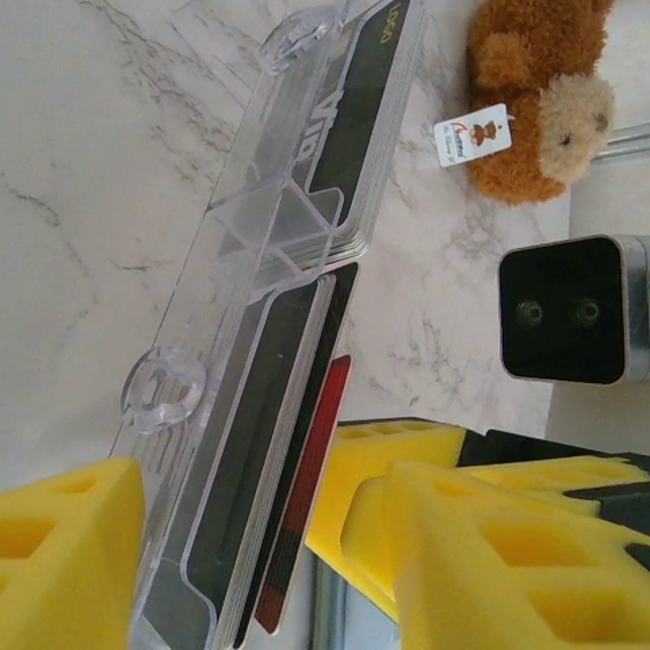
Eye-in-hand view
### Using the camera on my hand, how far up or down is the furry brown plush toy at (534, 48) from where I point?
Up 2.3 in.

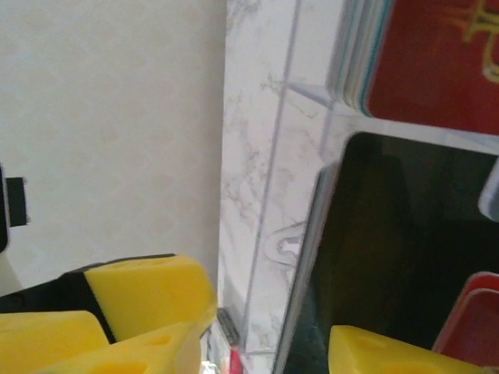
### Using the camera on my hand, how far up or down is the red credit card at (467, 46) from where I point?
Up 2.8 in.

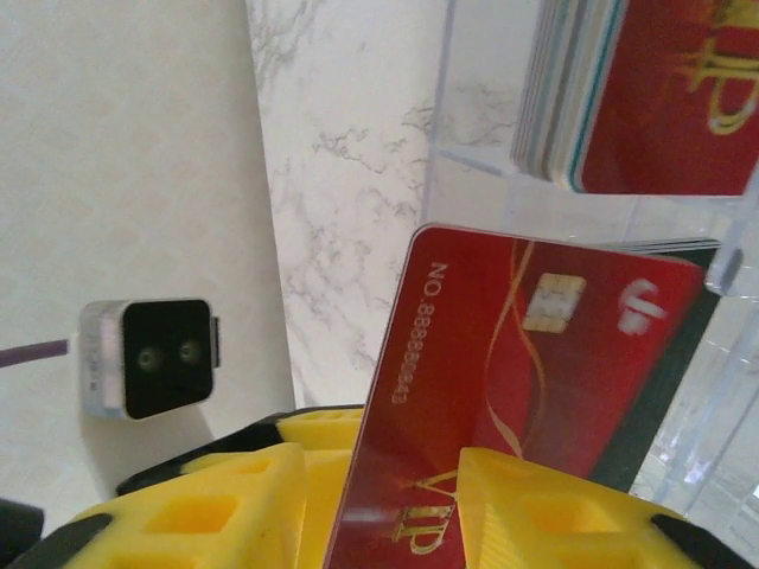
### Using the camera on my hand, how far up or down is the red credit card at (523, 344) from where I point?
Up 1.1 in.

